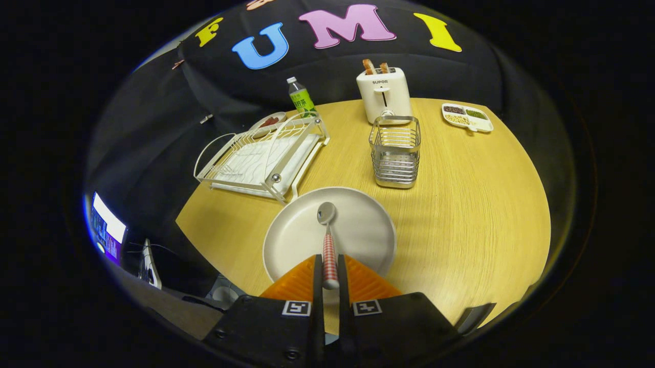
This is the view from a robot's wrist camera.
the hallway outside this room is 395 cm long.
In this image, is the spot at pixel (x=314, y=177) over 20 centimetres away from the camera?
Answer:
Yes.
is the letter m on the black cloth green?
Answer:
no, it's pink
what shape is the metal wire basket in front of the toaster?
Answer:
roughly rectangular, like a box
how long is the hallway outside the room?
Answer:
the hallway is 395 cm long.
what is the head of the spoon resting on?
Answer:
plate
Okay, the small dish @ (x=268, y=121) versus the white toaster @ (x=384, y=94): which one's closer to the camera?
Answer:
The white toaster.
